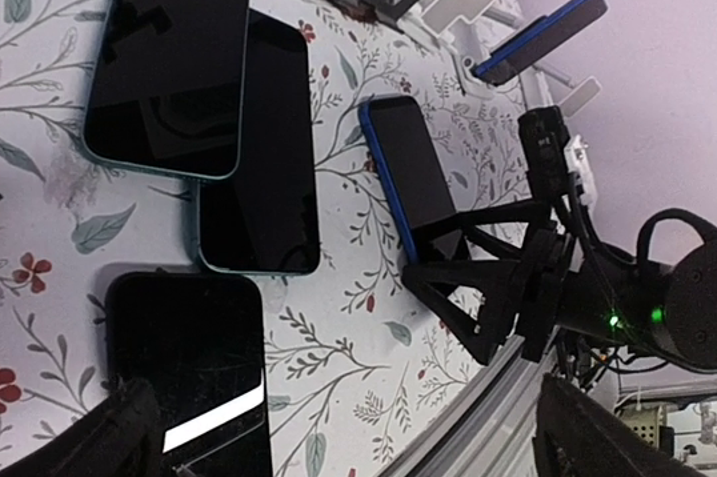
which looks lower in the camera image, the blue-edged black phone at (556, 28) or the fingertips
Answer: The fingertips
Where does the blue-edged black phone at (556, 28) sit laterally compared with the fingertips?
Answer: Right by 0.190 meters
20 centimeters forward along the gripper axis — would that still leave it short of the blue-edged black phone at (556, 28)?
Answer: Yep
